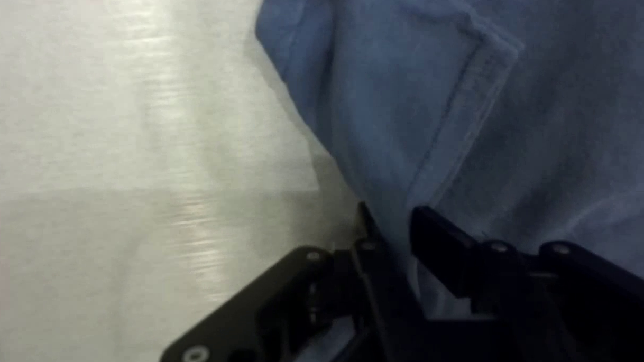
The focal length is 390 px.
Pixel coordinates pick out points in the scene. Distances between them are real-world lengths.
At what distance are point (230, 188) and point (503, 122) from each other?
0.386 ft

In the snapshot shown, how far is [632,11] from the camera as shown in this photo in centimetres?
14.7

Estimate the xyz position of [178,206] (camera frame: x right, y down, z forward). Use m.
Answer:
(-0.062, 0.011, 0.167)

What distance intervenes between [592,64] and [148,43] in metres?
0.171

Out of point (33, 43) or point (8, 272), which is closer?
point (33, 43)

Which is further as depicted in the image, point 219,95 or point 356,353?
point 219,95

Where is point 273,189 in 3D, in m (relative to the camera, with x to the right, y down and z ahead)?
(-0.021, 0.004, 0.169)

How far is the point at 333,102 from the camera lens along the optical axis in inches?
5.68

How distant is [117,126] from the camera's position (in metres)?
0.154

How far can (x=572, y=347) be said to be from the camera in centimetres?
7.6

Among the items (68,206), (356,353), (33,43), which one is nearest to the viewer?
(356,353)

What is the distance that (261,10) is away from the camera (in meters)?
0.143

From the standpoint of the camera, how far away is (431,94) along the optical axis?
15.3 cm

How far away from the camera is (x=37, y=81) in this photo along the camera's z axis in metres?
0.146

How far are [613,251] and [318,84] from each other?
15.2 cm

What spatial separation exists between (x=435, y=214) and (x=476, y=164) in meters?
0.031

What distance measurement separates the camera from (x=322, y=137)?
15.9 cm

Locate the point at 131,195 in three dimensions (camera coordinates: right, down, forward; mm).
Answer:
(-80, 6, 164)

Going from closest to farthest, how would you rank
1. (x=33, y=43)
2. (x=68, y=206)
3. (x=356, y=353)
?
(x=356, y=353)
(x=33, y=43)
(x=68, y=206)

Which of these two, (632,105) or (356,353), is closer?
(356,353)

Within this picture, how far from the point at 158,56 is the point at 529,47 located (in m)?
0.144

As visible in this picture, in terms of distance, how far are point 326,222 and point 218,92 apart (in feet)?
0.237

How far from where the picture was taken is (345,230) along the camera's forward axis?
0.178 m
